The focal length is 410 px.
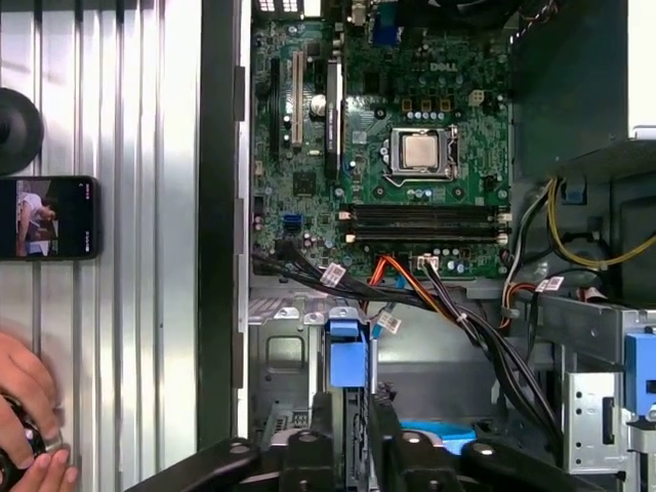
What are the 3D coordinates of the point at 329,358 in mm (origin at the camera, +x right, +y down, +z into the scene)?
(1, 64, 242)

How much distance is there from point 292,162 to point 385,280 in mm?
140

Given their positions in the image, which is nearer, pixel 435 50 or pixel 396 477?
pixel 396 477

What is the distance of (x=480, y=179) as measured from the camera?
0.387m

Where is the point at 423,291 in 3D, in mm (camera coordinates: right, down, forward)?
(78, 33, 331)

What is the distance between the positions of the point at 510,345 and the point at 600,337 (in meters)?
0.068

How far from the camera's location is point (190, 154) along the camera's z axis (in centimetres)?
39.7

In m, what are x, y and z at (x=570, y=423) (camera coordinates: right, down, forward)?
(0.145, 0.104, 0.240)

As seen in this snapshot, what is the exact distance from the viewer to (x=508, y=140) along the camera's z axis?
0.392 m

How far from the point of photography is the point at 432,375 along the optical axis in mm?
401

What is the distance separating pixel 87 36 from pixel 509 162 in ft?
1.425

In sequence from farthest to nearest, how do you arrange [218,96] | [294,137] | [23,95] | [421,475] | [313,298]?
[23,95], [294,137], [313,298], [218,96], [421,475]

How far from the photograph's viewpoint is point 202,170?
8.77 inches

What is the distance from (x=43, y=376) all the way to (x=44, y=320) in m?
0.053

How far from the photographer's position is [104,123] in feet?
1.295

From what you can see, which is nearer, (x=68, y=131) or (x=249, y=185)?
(x=249, y=185)

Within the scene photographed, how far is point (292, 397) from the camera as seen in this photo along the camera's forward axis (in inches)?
15.43

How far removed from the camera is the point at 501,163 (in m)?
0.388

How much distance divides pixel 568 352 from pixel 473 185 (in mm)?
169

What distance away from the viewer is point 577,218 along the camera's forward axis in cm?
39.9

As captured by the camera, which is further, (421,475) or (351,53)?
(351,53)

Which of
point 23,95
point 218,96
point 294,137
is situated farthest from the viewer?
point 23,95

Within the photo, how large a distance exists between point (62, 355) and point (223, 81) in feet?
1.069
